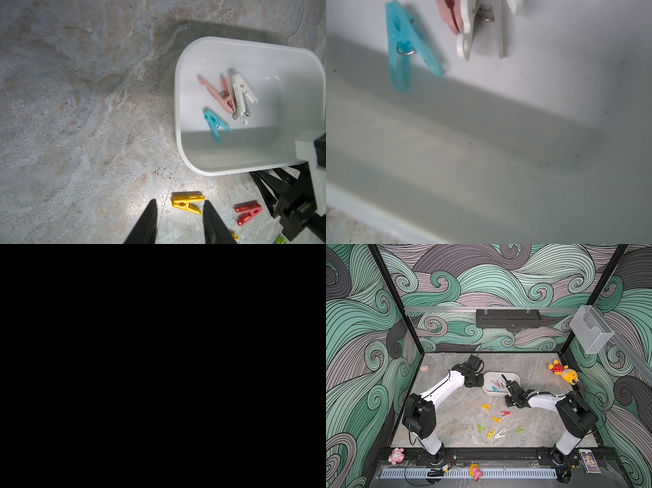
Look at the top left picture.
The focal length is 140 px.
**Please give the horizontal and the vertical move that line up the jaws with the white clothespin @ 240,96. Answer in cm. Answer in JSON. Count right and up as positive.**
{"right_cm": 10.3, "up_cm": 2.4}

**How far should I advance the hand so its fingertips are level with the teal clothespin @ 214,126 (cm)? Answer in JSON.**
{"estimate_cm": 15.1}

**Say how far the tool tip is from the pink clothespin @ 218,95. Answer in cm. Answer in JSON.**
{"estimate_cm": 18.4}

**Still short of the yellow clothespin @ 187,204 after the jaws advance 4 centimetres straight ahead? Answer in JSON.**
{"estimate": true}

**Tell me the sideways offset of the yellow clothespin @ 187,204 relative to the end effector. Answer in cm. Answer in JSON. Count right as positive.**
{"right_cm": 1.2}

**Along the approach vector, what's the offset from the TCP to the white clothespin @ 240,96 (cm)? Answer in JSON.**
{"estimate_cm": 17.0}

